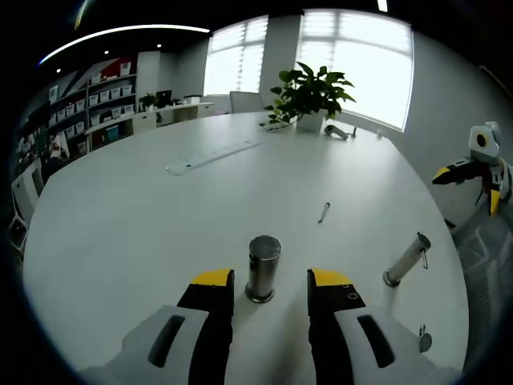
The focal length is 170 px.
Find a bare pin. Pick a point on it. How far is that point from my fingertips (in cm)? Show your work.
Where the fingertips would meet: at (272, 276), depth ≈ 11.6 cm
Bare pin: at (264, 267), depth ≈ 9.6 cm
Ahead = object depth - fingertip depth = 9.6 - 11.6 = -2.0 cm
Right of the fingertips ≈ -0.6 cm
Down from the fingertips ≈ -1.6 cm
Straight-line distance = √(ahead² + right² + down²) = √((-2.0)² + (-0.6)² + (-1.6)²) = 2.6 cm
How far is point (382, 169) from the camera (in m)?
0.46
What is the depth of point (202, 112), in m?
2.66
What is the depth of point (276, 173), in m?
0.33
